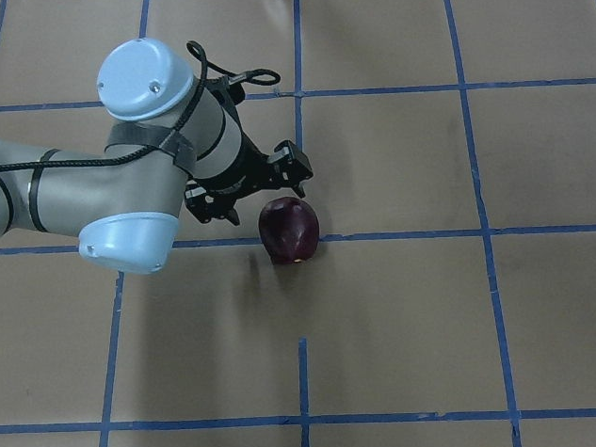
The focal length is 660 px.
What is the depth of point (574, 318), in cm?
82.0
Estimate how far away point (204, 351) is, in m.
0.829
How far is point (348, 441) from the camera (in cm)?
77.2
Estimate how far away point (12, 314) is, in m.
0.863
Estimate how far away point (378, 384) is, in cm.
79.8
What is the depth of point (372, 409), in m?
0.786
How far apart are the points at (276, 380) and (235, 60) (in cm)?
50.4
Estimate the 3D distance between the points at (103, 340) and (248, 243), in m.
0.225
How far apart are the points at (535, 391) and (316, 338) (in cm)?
26.9
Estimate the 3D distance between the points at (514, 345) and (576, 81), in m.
0.419
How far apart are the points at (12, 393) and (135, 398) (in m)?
0.155
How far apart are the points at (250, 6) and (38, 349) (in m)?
0.618
